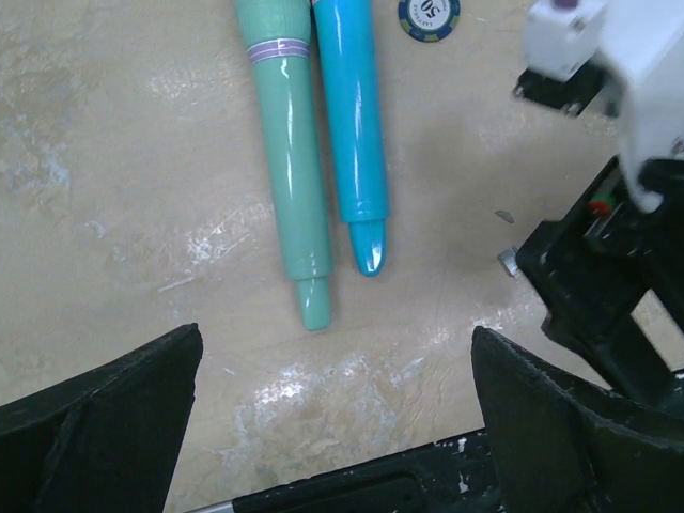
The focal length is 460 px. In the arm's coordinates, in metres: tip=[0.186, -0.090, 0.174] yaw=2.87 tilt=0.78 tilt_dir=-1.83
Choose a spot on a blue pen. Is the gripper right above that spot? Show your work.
Blue pen: at (361, 91)
Where the gripper would land: (348, 280)
Gap right in the picture ≈ 0.007 m
Gap up in the picture ≈ 0.115 m
Picture right, in the arm's axes = (cos(yaw), sin(yaw)) = (cos(2.87), sin(2.87)) = (-0.963, 0.268)
Picture up, in the arm's axes = (-sin(yaw), cos(yaw)) = (-0.268, -0.963)
Move = gap right × picture right + gap up × picture up = 0.007 × (-0.963, 0.268) + 0.115 × (-0.268, -0.963) = (-0.038, -0.109) m
Goal = tip + move = (0.186, -0.090) + (-0.038, -0.109) = (0.148, -0.199) m
Length of the move = √((-0.038)² + (-0.109)²) = 0.115 m
Lined up (within 0.02 m)? 0.115 ≥ 0.02, so no
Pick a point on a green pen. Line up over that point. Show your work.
Green pen: at (285, 34)
Where the gripper would land: (348, 280)
Gap right in the picture ≈ -0.036 m
Gap up in the picture ≈ 0.144 m
Picture right, in the arm's axes = (cos(yaw), sin(yaw)) = (cos(2.87), sin(2.87)) = (-0.963, 0.268)
Picture up, in the arm's axes = (-sin(yaw), cos(yaw)) = (-0.268, -0.963)
Move = gap right × picture right + gap up × picture up = -0.036 × (-0.963, 0.268) + 0.144 × (-0.268, -0.963) = (-0.004, -0.148) m
Goal = tip + move = (0.186, -0.090) + (-0.004, -0.148) = (0.182, -0.238) m
Length of the move = √((-0.004)² + (-0.148)²) = 0.148 m
Lined up already (within 0.02 m)? 0.148 ≥ 0.02, so no
